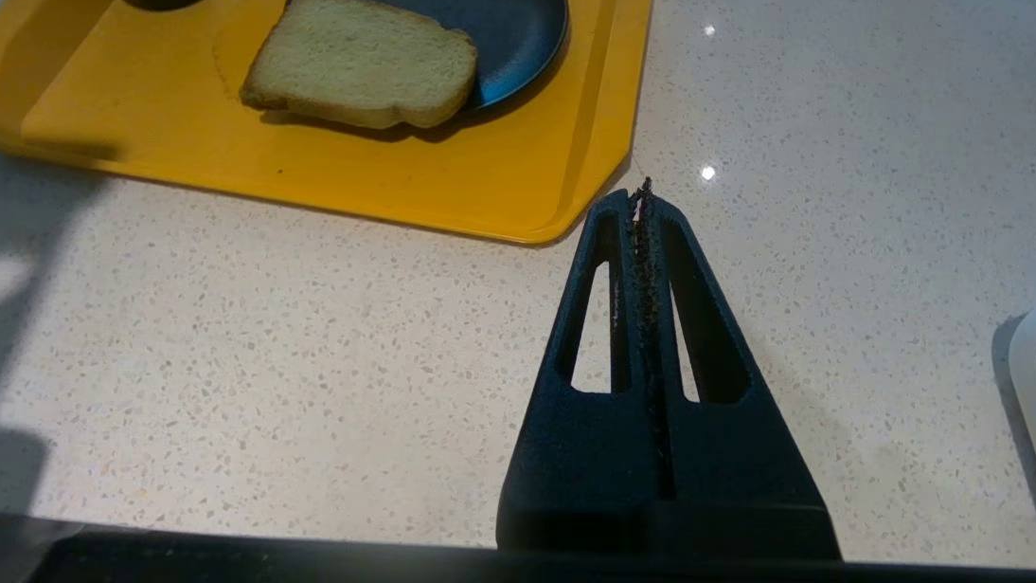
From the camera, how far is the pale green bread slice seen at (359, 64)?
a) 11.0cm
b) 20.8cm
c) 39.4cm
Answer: c)
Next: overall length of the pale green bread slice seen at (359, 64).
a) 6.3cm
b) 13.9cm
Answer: b)
